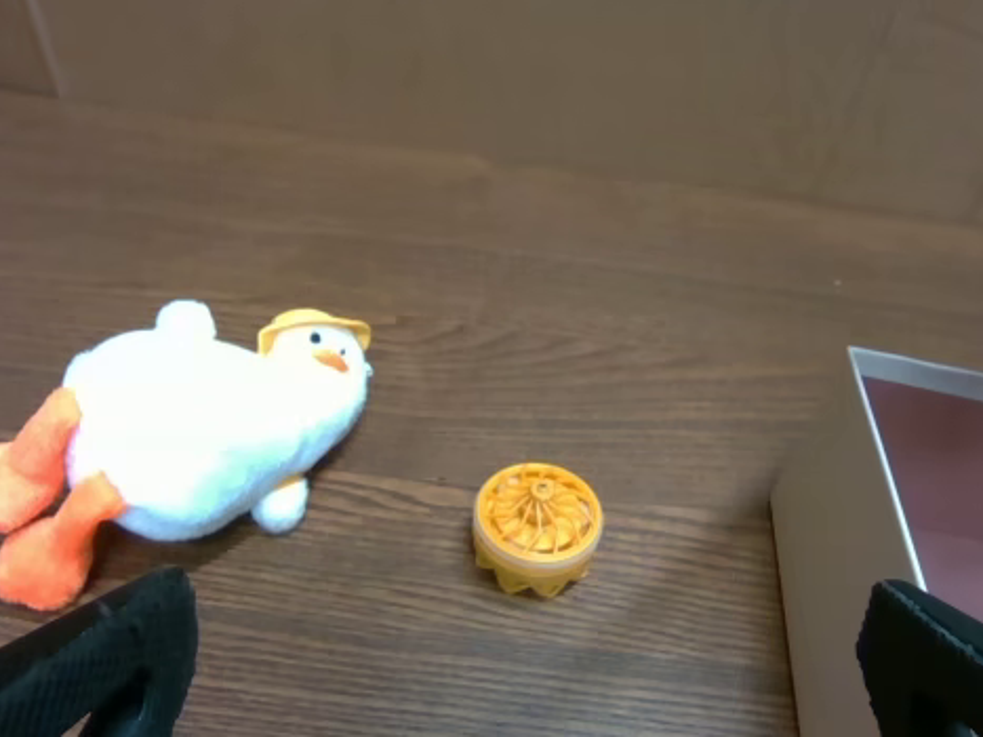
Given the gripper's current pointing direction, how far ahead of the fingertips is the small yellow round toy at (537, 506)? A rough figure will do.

15 cm.

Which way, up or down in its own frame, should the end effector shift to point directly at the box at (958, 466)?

Down.

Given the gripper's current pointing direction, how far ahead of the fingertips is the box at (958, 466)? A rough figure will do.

17 cm.

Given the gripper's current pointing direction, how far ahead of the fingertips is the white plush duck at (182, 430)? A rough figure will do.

13 cm.

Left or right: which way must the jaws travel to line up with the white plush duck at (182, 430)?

Left.

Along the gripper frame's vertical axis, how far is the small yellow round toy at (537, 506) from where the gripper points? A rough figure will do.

10 cm down.

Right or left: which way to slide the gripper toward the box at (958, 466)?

Right.

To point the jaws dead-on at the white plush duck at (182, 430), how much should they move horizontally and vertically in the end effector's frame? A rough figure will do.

12 cm left; 5 cm down.

